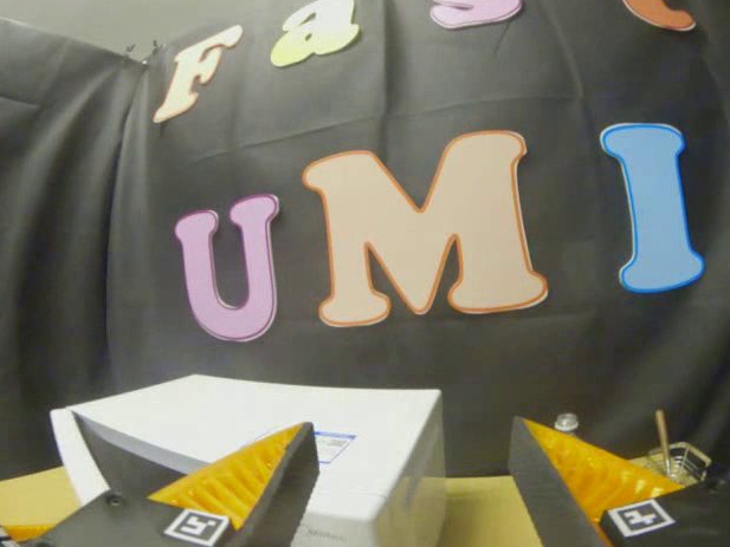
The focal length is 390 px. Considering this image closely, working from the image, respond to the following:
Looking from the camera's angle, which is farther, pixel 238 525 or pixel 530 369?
pixel 530 369

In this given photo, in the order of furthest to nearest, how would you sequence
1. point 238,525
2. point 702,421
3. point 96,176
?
point 96,176
point 702,421
point 238,525

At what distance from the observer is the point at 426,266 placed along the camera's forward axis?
588mm

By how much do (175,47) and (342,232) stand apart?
101.4 centimetres

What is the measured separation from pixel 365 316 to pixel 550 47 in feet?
2.15

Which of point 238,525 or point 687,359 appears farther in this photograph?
point 687,359

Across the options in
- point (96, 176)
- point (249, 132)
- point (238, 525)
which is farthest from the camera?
point (96, 176)

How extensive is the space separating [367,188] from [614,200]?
0.41 m

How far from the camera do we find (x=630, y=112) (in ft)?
1.57

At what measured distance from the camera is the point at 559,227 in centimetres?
52.6

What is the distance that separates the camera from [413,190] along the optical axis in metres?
0.60

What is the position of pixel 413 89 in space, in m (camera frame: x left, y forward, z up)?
(-0.079, 0.613, 0.379)

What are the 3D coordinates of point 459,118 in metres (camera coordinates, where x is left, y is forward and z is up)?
(-0.154, 0.582, 0.298)

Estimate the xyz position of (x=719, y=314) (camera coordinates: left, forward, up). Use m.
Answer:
(-0.586, 0.422, -0.083)

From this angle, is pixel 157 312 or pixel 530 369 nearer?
pixel 530 369

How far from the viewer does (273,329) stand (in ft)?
2.26

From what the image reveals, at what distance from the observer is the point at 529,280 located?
0.54 meters

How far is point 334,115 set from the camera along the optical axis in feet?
2.18

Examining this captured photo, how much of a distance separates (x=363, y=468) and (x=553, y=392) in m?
0.40

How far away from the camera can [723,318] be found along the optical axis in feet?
1.38

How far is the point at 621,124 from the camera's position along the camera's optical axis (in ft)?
1.59

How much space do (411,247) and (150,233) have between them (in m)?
0.67

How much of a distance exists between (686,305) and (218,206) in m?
0.91
